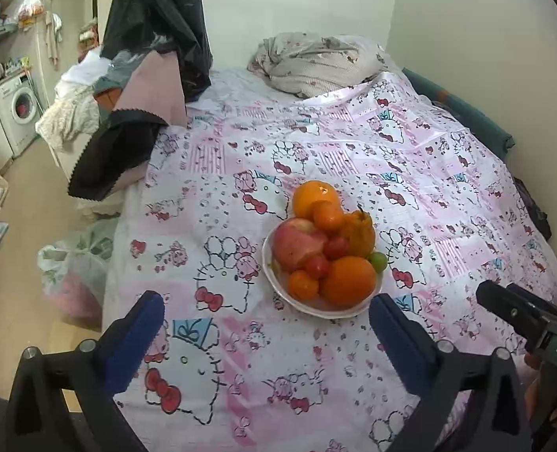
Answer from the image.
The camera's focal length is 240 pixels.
- distance camera to the spot at pixel (244, 425): 204 mm
- farther target (the spot at pixel (186, 393), the spot at pixel (245, 336)): The spot at pixel (245, 336)
- distance from camera to the spot at pixel (227, 428): 199 mm
